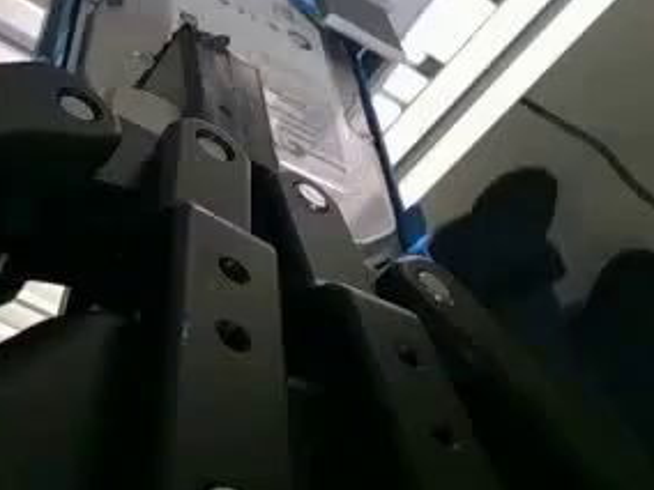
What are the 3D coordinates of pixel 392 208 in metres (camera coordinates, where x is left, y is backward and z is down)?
(-0.017, -0.250, -0.010)

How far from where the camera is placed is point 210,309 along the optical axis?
0.290ft

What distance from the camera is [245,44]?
26.6 cm

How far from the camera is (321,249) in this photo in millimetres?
119

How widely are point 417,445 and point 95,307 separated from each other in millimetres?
45

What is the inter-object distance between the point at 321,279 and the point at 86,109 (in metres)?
0.036

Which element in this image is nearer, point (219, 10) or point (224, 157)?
point (224, 157)

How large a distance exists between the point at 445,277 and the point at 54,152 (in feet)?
0.189

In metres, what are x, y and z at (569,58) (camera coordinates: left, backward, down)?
(-0.340, -1.338, -0.266)

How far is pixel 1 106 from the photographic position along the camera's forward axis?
0.098m

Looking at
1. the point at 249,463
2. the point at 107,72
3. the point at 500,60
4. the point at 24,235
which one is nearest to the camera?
the point at 249,463

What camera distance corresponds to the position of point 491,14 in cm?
36.1

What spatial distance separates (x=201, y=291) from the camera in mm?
90

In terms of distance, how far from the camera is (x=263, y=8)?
29.6 cm

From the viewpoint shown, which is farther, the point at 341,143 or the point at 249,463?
the point at 341,143

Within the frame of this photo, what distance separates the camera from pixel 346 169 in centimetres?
25.0

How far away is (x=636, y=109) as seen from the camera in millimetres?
1417

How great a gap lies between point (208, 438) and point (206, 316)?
16 mm

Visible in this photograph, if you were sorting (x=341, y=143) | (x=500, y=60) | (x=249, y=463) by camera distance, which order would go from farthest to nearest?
(x=500, y=60) → (x=341, y=143) → (x=249, y=463)

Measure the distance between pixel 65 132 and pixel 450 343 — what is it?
5.3cm

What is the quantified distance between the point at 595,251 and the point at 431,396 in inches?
61.50

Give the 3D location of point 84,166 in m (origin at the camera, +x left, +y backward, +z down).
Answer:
(0.029, -0.108, -0.009)
